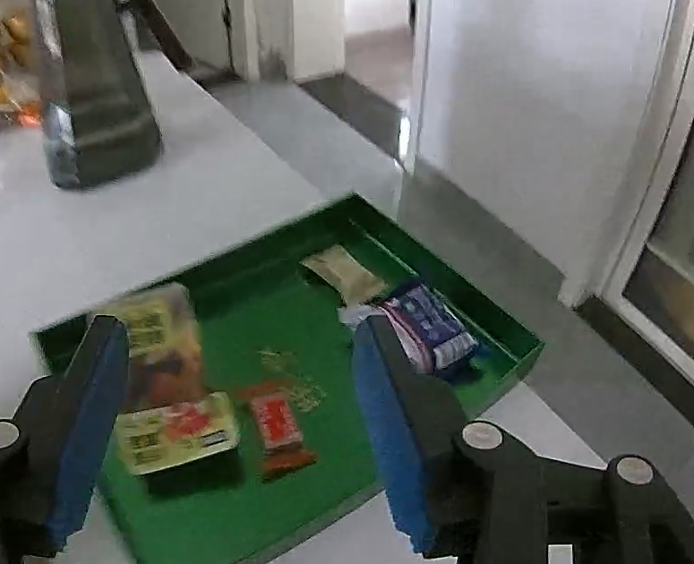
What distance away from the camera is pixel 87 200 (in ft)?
1.681

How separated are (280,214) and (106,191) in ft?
0.617

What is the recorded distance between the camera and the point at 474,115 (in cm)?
156.4

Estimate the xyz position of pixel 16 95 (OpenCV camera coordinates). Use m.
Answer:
(-0.464, -0.256, 0.642)

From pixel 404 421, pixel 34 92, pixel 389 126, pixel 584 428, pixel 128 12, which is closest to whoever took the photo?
pixel 404 421

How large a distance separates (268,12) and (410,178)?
1089 mm

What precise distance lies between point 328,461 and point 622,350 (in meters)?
1.326

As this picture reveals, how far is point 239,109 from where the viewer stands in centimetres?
221.3

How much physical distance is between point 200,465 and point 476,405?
182mm

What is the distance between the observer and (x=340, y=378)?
0.390 metres

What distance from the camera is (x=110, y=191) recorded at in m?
0.525

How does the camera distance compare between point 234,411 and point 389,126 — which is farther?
point 389,126

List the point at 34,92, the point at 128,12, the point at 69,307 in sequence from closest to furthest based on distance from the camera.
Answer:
the point at 69,307, the point at 128,12, the point at 34,92

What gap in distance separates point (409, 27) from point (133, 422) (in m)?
3.013

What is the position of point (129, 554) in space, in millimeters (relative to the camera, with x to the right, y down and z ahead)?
(-119, 170, 285)

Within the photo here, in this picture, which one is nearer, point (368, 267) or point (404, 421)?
point (404, 421)

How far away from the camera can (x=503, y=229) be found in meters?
1.663

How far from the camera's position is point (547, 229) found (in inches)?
59.60

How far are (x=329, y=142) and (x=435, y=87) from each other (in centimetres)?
55.1

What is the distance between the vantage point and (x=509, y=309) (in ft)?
4.926

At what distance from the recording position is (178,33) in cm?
259.3

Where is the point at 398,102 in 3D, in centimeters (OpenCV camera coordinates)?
(24.6, -78.0, 233.9)

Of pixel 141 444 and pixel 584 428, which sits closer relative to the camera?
pixel 141 444
